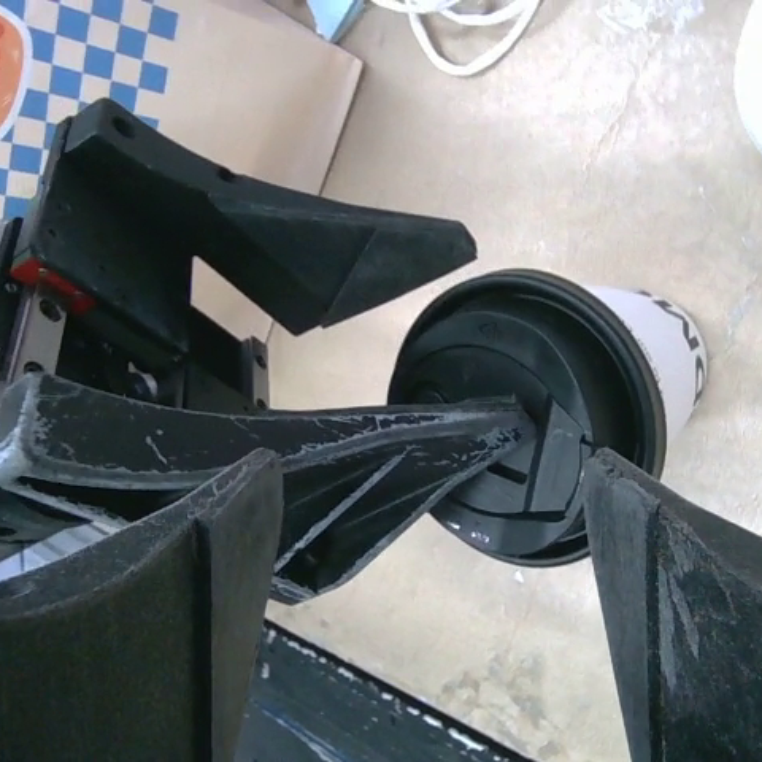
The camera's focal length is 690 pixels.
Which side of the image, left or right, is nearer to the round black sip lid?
Right.
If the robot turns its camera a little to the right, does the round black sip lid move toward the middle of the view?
Yes.
